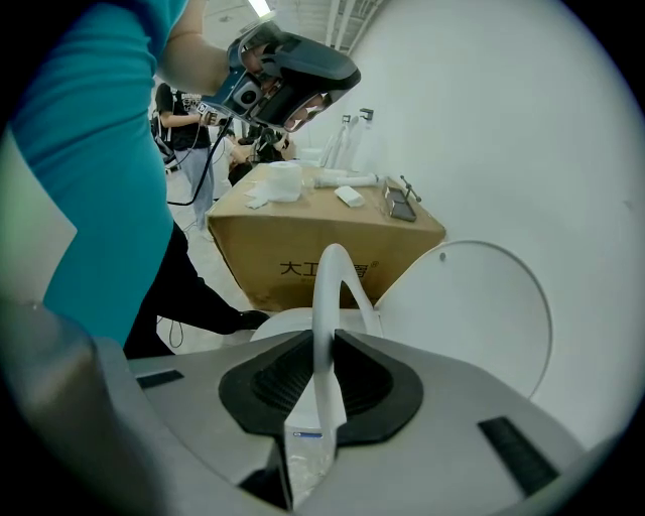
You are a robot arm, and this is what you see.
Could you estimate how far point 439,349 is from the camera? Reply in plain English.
225 millimeters from the camera.
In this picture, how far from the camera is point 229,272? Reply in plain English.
Its depth is about 1067 millimeters.
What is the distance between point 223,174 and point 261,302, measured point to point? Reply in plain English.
It's about 1710 millimeters.
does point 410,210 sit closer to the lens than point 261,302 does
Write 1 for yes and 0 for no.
1
